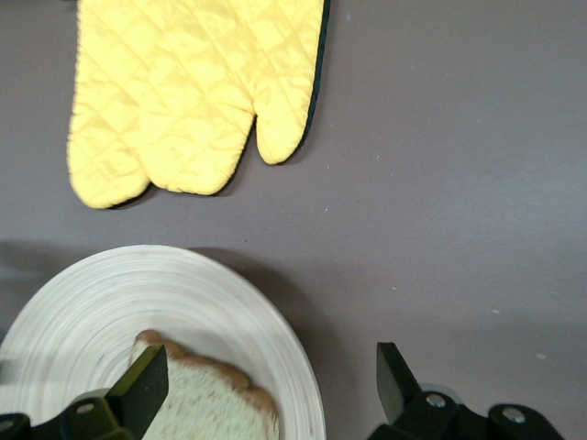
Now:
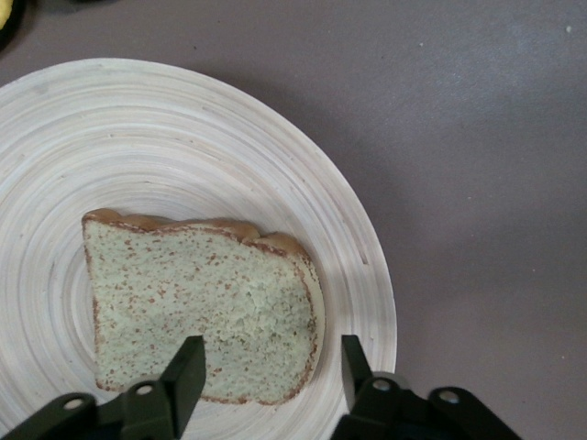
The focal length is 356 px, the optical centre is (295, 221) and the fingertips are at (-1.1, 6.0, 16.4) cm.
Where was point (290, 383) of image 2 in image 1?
out of view
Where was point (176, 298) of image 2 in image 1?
[177, 414]
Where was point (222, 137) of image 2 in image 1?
[242, 315]
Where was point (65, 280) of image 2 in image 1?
[106, 369]
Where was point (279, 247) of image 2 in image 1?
[258, 401]
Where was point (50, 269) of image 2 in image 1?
[99, 359]
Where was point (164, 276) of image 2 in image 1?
[175, 395]
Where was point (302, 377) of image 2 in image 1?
out of view
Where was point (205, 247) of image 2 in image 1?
[209, 385]
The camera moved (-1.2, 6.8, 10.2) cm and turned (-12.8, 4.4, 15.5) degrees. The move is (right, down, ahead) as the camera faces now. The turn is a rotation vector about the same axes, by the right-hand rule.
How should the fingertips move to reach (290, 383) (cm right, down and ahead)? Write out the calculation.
In image 1: out of view, so can't triangulate
Depth ≈ 20.4 cm
Right of the camera = (x − centre x) × depth ÷ focal length = (290 − 295) × 20.4 ÷ 356 = -0.3 cm
Down from the camera = (y − centre y) × depth ÷ focal length = (383 − 221) × 20.4 ÷ 356 = 9.3 cm
From the fingertips = (right, down, depth) − fingertips = (-0.3, 9.3, 20.4) − (-1.1, 6.0, 16.4) = (0.8, 3.3, 4.0) cm
Between the fingers? no
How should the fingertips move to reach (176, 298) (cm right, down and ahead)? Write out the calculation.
In image 1: (177, 414)
Lens distortion: small
Corrected for the turn = (177, 414) rotated by (12.8, -4.4, -15.5) degrees = (201, 350)
Parallax in y = 350 − 298 = 52 px
Pixels from centre = 350 − 221 = 129 px
Depth = (focal length × move down − pixels from centre × move ahead) ÷ parallax = (356 × 6.8 − 129 × 10.2) ÷ 52 = (2420.8 − 1315.8) ÷ 52 = 1105 ÷ 52 = 21.2 cm
Right of the camera = (x − centre x) × depth ÷ focal length = (176 − 295) × 21.2 ÷ 356 = -7.1 cm
Down from the camera = (y − centre y) × depth ÷ focal length = (298 − 221) × 21.2 ÷ 356 = 4.6 cm
From the fingertips = (right, down, depth) − fingertips = (-7.1, 4.6, 21.2) − (-1.1, 6.0, 16.4) = (-6.0, -1.4, 4.8) cm
Between the fingers? no
